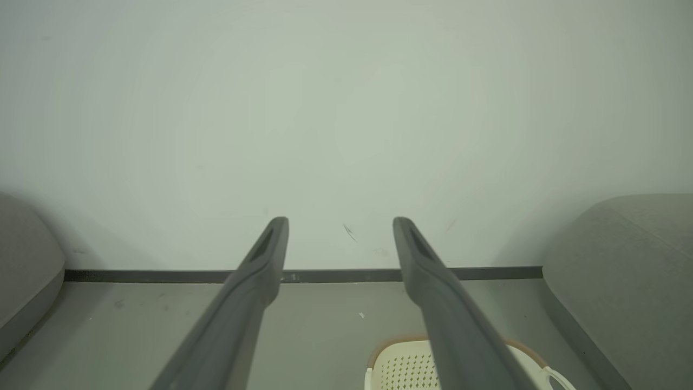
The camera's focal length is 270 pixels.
Q: Let me know the depth of the spot at (534, 192). Round it.
A: Depth: 61 cm.
Q: Say which is more distant from the camera: the spot at (316, 219) or the spot at (189, 87).
A: The spot at (316, 219).
Q: Depth reading at the spot at (286, 342)? Round it.
A: 59 cm.
Q: How far into the scene is the spot at (378, 253), counting from the camera? Round it.
A: Somewhere near 70 cm.
Q: Is it the case that the spot at (109, 73) is closer to the camera than the spot at (176, 198)? (yes/no)
A: Yes
